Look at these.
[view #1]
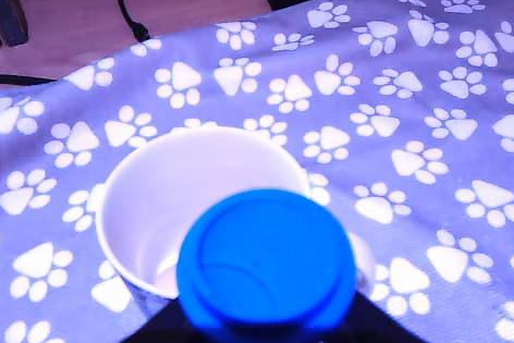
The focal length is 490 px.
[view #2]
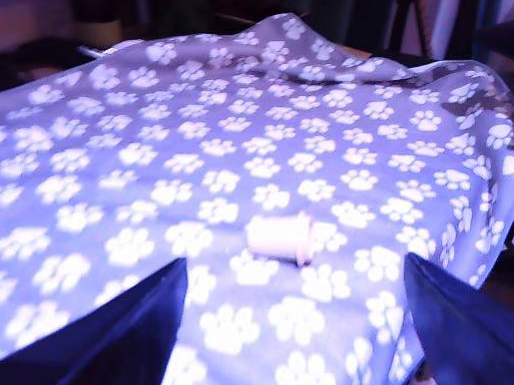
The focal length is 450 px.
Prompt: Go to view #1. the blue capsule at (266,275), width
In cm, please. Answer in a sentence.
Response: My estimate is 3.3 cm.

